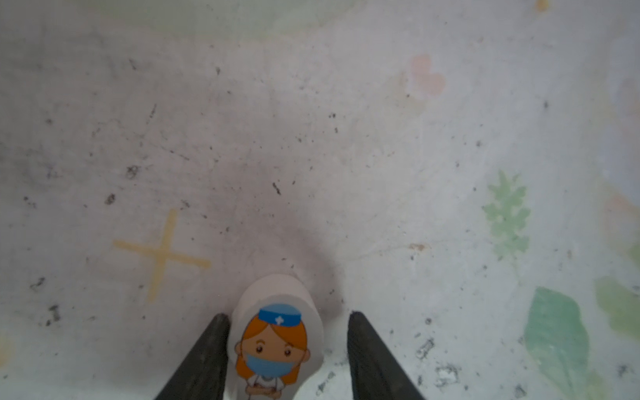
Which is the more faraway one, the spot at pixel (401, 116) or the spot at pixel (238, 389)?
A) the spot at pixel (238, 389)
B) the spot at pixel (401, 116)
B
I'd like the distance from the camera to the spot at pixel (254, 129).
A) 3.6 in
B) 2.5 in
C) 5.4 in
A
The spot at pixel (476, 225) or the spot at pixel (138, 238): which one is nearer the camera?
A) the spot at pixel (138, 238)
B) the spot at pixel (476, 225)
A
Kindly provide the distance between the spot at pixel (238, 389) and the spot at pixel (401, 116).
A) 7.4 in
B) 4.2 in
B
